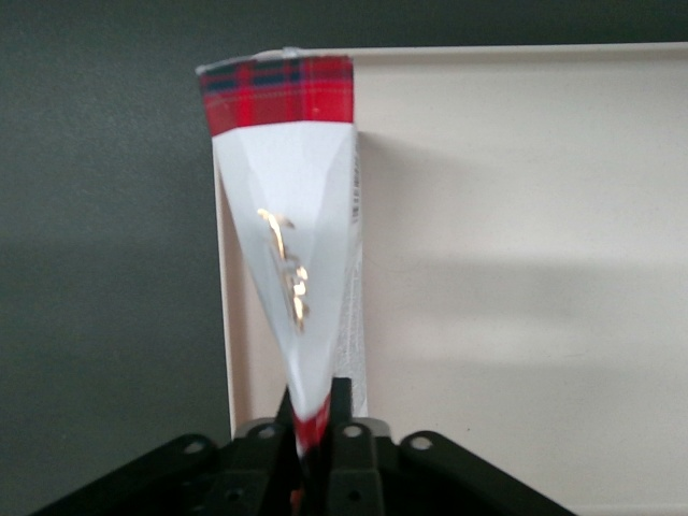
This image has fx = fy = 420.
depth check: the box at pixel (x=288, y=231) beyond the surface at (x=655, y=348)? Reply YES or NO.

NO.

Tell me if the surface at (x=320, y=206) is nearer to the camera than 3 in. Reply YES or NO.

NO.

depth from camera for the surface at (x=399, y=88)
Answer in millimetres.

About 216 mm.

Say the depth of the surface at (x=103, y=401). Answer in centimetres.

About 24.1 cm.

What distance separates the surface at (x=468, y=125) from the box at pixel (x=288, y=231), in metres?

About 0.144 m.

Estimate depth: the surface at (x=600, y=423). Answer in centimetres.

About 23.7 cm.

